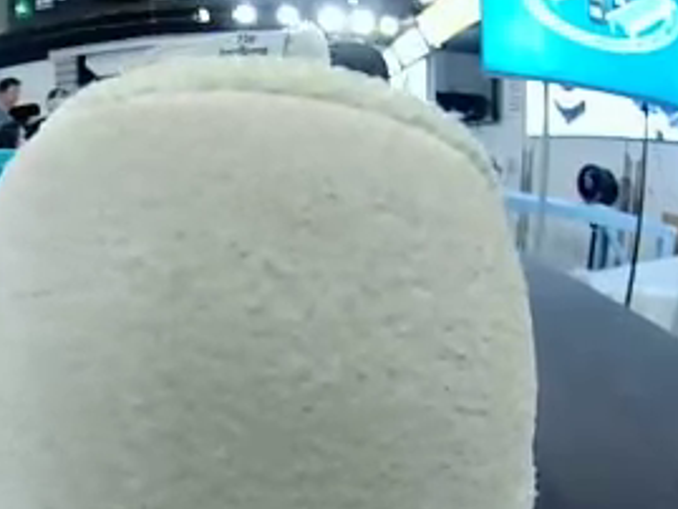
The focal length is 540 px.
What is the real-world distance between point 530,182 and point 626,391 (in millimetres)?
4279

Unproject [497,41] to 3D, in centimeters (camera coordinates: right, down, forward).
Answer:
(50.2, -67.7, 151.8)

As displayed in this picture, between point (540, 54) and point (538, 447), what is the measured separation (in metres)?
1.53

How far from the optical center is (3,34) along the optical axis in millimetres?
4977

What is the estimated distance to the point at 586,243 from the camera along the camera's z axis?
3458 mm

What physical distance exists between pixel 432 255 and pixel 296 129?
0.02 metres

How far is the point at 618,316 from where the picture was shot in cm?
49.4

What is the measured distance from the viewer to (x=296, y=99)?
5.2 centimetres

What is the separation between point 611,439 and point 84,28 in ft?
21.06

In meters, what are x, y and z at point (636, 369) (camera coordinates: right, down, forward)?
(0.223, 0.068, 0.346)

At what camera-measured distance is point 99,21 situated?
17.304 feet

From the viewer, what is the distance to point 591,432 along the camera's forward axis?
9.58 inches

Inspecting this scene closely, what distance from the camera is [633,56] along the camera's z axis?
4.490 ft

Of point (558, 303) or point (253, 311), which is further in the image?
point (558, 303)

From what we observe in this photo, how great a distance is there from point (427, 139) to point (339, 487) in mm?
36

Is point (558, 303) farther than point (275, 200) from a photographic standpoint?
Yes

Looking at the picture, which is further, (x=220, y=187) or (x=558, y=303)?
(x=558, y=303)

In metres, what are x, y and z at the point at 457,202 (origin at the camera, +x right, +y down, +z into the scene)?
(0.012, -0.006, 0.055)

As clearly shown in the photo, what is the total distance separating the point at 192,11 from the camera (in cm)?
543.3

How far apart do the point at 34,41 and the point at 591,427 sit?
6.55 m

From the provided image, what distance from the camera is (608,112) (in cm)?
358.9
